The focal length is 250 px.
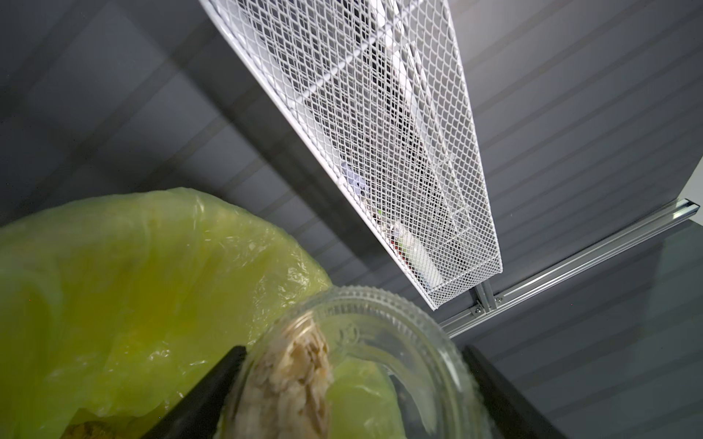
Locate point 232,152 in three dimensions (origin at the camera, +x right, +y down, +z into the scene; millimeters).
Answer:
(-138, -72, 285)

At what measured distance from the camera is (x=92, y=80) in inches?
8.63

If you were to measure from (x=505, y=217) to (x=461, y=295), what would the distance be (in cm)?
24.8

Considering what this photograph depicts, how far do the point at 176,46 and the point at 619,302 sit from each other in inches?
35.03

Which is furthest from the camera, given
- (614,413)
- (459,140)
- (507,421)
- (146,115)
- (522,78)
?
(614,413)

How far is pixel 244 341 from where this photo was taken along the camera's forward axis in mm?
192

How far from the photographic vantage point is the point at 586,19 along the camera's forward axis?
0.28 metres

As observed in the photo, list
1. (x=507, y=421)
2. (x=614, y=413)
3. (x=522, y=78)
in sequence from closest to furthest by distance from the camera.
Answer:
(x=507, y=421), (x=522, y=78), (x=614, y=413)

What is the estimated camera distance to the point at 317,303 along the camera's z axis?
0.08m

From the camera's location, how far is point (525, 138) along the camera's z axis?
36.3cm

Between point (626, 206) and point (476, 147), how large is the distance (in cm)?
61.0

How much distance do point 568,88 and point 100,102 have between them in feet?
1.76

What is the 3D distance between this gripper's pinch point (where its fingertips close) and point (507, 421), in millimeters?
51

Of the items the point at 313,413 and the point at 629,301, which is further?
the point at 629,301

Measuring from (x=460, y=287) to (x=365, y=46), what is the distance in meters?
0.30

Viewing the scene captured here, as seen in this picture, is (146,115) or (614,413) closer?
(146,115)

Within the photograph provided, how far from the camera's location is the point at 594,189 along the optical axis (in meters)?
0.47

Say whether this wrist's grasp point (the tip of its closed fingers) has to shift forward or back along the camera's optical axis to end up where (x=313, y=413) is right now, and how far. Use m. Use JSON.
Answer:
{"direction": "back", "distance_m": 0.029}

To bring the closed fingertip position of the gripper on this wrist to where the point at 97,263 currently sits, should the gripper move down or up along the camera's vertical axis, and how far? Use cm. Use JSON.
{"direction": "up", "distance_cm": 3.3}

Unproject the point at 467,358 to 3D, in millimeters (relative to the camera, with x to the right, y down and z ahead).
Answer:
(41, 46, 87)

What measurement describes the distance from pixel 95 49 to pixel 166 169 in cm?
10.9

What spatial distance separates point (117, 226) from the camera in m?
0.10

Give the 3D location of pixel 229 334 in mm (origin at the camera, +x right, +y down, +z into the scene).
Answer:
(-93, 82, 187)

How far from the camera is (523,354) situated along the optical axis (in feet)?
1.94

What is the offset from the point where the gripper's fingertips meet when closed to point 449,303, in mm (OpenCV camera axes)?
(256, 156, 546)

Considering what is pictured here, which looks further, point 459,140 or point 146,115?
point 146,115

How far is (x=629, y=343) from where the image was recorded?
0.51m
